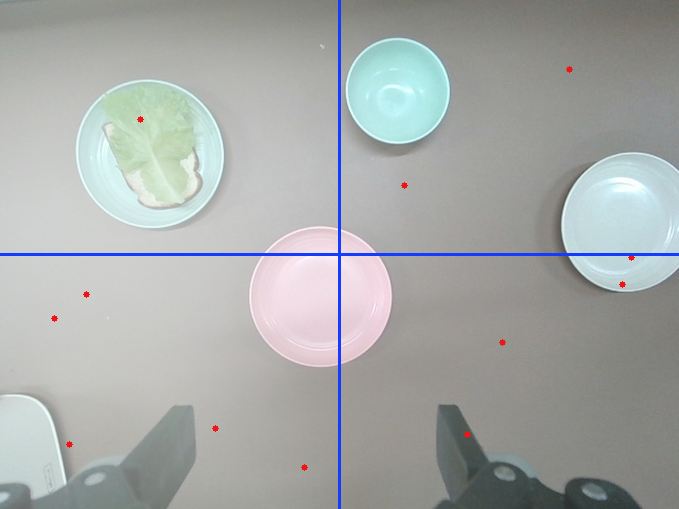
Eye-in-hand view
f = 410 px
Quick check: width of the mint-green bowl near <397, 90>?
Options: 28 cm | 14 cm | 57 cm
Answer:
14 cm
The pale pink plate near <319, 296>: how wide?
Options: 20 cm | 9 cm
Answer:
20 cm
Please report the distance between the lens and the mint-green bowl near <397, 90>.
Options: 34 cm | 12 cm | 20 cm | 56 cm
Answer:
56 cm
